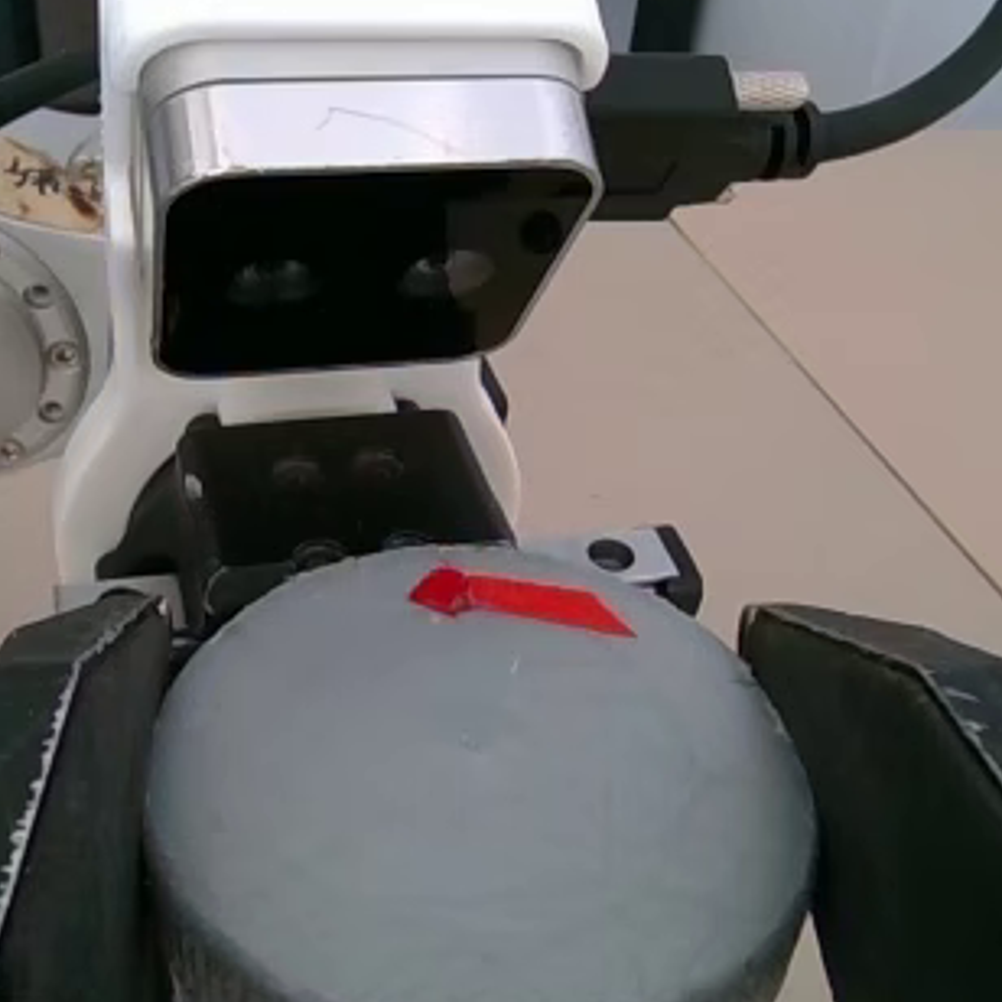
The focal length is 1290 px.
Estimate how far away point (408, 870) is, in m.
0.08
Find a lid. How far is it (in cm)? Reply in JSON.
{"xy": [476, 814], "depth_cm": 8.4}
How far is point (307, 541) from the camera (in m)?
0.15
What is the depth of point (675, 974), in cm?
7.5
